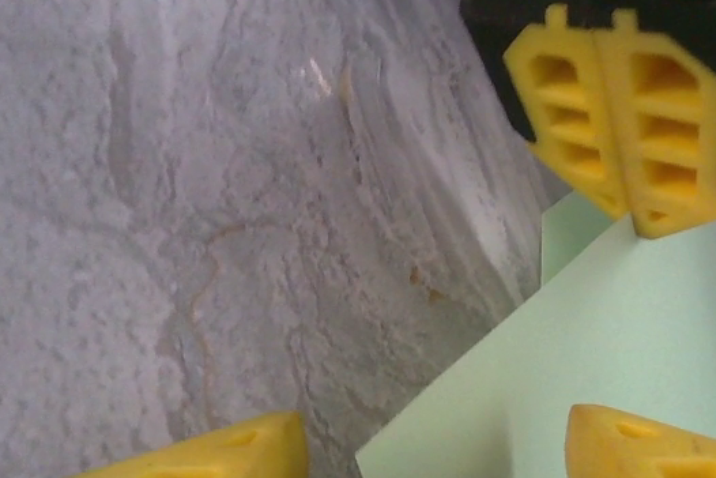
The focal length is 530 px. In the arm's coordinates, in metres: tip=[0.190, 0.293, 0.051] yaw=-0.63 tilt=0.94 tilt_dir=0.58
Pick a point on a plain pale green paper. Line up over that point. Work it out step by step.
Plain pale green paper: at (689, 328)
Spot straight below the gripper: (370, 443)
Offset right in the image ≈ 0.079 m
Offset up in the image ≈ 0.027 m
Image right, in the arm's axes = (cos(yaw), sin(yaw)) = (cos(-0.63), sin(-0.63)) = (0.808, -0.589)
Image up, in the arm's axes = (-sin(yaw), cos(yaw)) = (0.589, 0.808)
Move = offset right × image right + offset up × image up = 0.079 × (0.808, -0.589) + 0.027 × (0.589, 0.808) = (0.080, -0.025) m
Target = tip + move = (0.190, 0.293) + (0.080, -0.025) = (0.270, 0.268) m
Distance to move = √(0.080² + (-0.025)²) = 0.084 m
Lined up before moving (within 0.02 m)? 0.084 ≥ 0.02, so no
